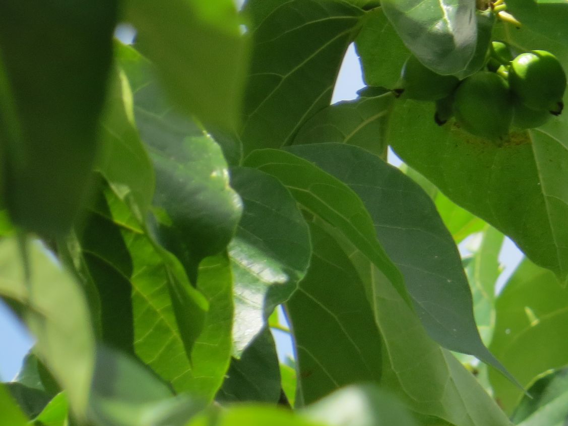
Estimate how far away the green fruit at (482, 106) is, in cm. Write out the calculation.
Endpoints: (486, 70), (486, 139)
True size ≈ 2.8 cm
Size in the image = 139 − 70 = 69 px
Focal length ≈ 15280 px
Depth = focal length × true size ÷ size in the image = 15280 × 2.8 ÷ 69 = 620.1 cm
